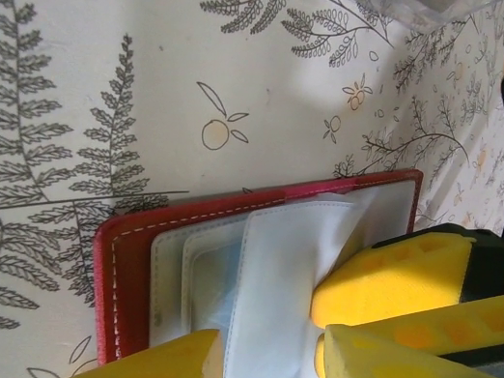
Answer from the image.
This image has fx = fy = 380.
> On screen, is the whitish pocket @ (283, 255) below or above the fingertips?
Above.
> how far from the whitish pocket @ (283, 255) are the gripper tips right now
3.5 centimetres.
